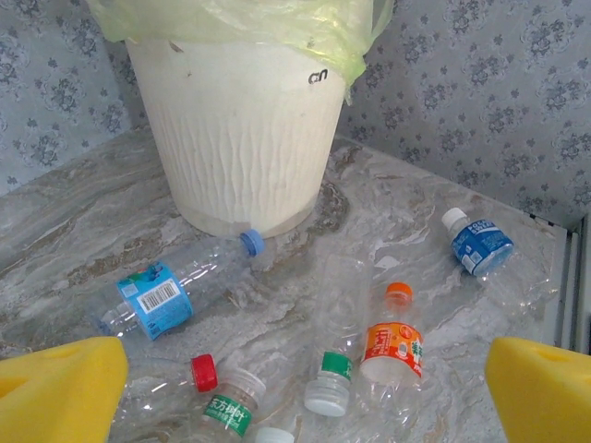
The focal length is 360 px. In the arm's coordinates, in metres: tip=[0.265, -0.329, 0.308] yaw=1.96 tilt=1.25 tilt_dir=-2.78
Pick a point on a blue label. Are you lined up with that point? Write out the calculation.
Blue label: at (156, 300)
Going straight down, the gripper lands: below the image
Gap right in the image ≈ -0.125 m
Gap up in the image ≈ 0.153 m
Image right, in the arm's axes = (cos(yaw), sin(yaw)) = (cos(1.96), sin(1.96)) = (-0.379, 0.925)
Image up, in the arm's axes = (-sin(yaw), cos(yaw)) = (-0.925, -0.379)
Move = gap right · image right + gap up · image up = -0.125 · (-0.379, 0.925) + 0.153 · (-0.925, -0.379) = (-0.094, -0.174) m
New position = tip + move = (0.265, -0.329) + (-0.094, -0.174) = (0.171, -0.503) m
Distance to move = √((-0.094)² + (-0.174)²) = 0.198 m
Lined up (within 0.02 m)? 0.198 ≥ 0.02, so no
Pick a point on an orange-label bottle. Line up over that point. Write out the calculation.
Orange-label bottle: at (392, 341)
Going straight down, the gripper lands: below the image
Gap right in the image ≈ 0.105 m
Gap up in the image ≈ 0.130 m
Image right, in the arm's axes = (cos(yaw), sin(yaw)) = (cos(1.96), sin(1.96)) = (-0.379, 0.925)
Image up, in the arm's axes = (-sin(yaw), cos(yaw)) = (-0.925, -0.379)
Move = gap right · image right + gap up · image up = 0.105 · (-0.379, 0.925) + 0.130 · (-0.925, -0.379) = (-0.160, 0.048) m
New position = tip + move = (0.265, -0.329) + (-0.160, 0.048) = (0.105, -0.281) m
Distance to move = √((-0.160)² + 0.048²) = 0.167 m
Lined up before moving (within 0.02 m)? 0.167 ≥ 0.02, so no
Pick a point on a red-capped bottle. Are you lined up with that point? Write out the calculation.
Red-capped bottle: at (204, 374)
Going straight down, the gripper lands: below the image
Gap right in the image ≈ -0.071 m
Gap up in the image ≈ 0.094 m
Image right, in the arm's axes = (cos(yaw), sin(yaw)) = (cos(1.96), sin(1.96)) = (-0.379, 0.925)
Image up, in the arm's axes = (-sin(yaw), cos(yaw)) = (-0.925, -0.379)
Move = gap right · image right + gap up · image up = -0.071 · (-0.379, 0.925) + 0.094 · (-0.925, -0.379) = (-0.060, -0.101) m
New position = tip + move = (0.265, -0.329) + (-0.060, -0.101) = (0.205, -0.430) m
Distance to move = √((-0.060)² + (-0.101)²) = 0.117 m
Lined up (within 0.02 m)? 0.117 ≥ 0.02, so no
